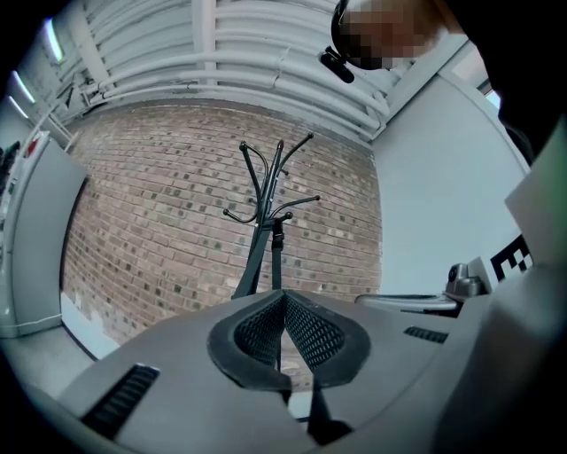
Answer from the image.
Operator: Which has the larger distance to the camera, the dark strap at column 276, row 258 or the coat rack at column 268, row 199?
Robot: coat rack
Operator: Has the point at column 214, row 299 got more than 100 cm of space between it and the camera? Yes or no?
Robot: No
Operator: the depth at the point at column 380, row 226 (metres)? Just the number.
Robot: 0.972
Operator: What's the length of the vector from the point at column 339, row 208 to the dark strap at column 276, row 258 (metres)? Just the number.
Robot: 0.711
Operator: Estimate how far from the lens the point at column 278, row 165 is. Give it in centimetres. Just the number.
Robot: 51.8
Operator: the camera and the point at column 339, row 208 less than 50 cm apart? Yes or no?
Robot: No
